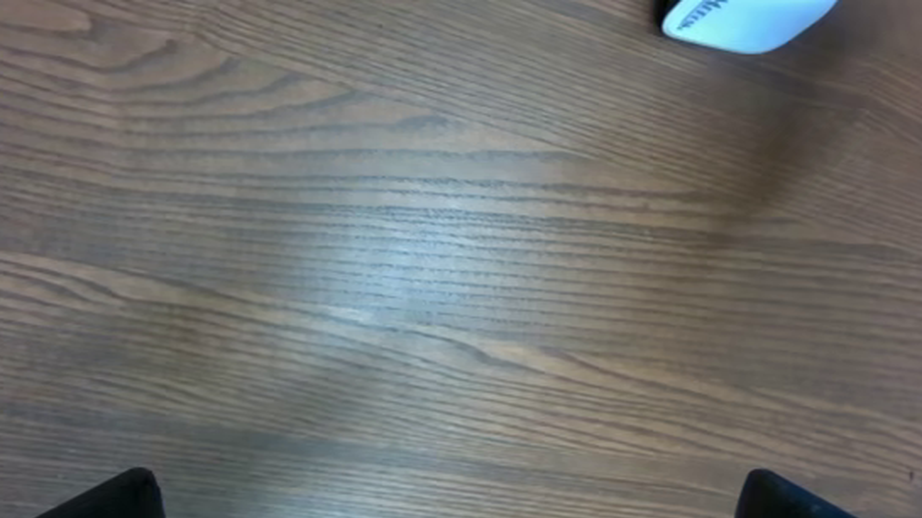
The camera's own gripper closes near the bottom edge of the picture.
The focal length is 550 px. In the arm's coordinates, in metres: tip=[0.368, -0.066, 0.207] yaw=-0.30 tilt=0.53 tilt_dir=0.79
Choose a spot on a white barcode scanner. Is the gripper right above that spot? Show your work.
White barcode scanner: pixel (743, 26)
Spot straight below the gripper: (334, 369)
Offset right in the image ≈ 0.238 m
Offset up in the image ≈ 0.205 m
Image right, in the arm's axes = (cos(yaw), sin(yaw)) = (cos(-0.30), sin(-0.30)) = (0.955, -0.296)
Image up, in the arm's axes = (-sin(yaw), cos(yaw)) = (0.296, 0.955)
Move = offset right × image right + offset up × image up = 0.238 × (0.955, -0.296) + 0.205 × (0.296, 0.955) = (0.288, 0.125) m
Target = tip + move = (0.368, -0.066) + (0.288, 0.125) = (0.656, 0.059) m
Length of the move = √(0.288² + 0.125²) = 0.314 m
Lined up (within 0.02 m)? 0.314 ≥ 0.02, so no
